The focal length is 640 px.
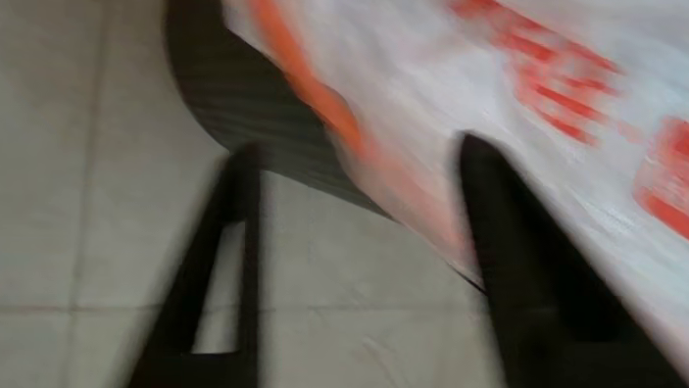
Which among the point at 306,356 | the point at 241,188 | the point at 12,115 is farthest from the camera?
the point at 306,356

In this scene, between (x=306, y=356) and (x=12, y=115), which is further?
(x=306, y=356)

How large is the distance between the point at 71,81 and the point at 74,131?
0.030 metres

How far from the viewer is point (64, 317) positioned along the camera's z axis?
393mm

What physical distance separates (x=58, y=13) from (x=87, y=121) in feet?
0.219

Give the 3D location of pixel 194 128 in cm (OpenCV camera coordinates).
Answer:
(-10.1, -4.4, 42.4)

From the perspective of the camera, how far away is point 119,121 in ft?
1.304

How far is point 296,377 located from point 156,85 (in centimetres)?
23.9

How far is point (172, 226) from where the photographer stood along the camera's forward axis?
0.423 m

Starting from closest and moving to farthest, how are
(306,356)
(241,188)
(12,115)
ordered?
(241,188)
(12,115)
(306,356)

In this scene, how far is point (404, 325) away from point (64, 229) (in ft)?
0.913

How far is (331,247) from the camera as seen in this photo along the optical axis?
48.8cm

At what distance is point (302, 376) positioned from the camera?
487 mm

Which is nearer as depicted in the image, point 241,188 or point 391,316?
point 241,188

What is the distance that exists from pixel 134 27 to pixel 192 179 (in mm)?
105

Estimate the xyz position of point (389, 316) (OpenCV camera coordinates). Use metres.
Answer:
(0.035, 0.099, 0.522)

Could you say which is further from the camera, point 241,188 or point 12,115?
point 12,115

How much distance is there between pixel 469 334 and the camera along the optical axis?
1.876 ft

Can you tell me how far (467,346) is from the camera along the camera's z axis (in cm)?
57.1

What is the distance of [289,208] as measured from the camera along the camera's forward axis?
0.467 meters

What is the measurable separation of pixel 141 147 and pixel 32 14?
0.101 m

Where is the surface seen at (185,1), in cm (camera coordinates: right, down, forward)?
(-9.8, -11.8, 38.6)

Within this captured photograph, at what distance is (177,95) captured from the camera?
0.415 metres
